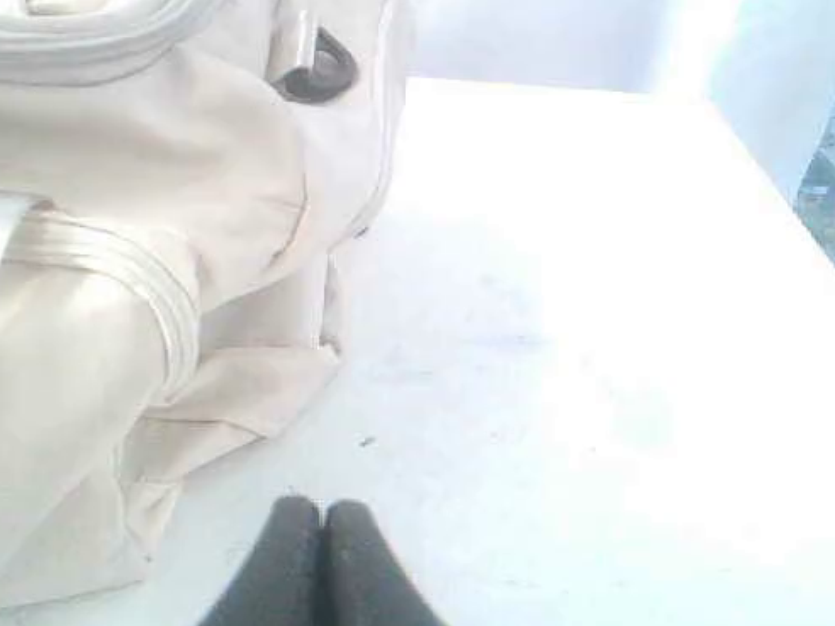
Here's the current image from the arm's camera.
Prompt: Up or down relative to the camera picture to get the arm pointing at the zip at <99, 46>?
1) down
2) up
Response: 2)

Prompt: The zip at <99, 46>, left of the hand or right of it?
1) left
2) right
Response: 1)

Prompt: how far forward along the tool axis is the zip at <99, 46> relative to the finger tips
1) 0.252 metres
2) 0.157 metres
3) 0.406 metres
4) 0.652 metres
Response: 2)

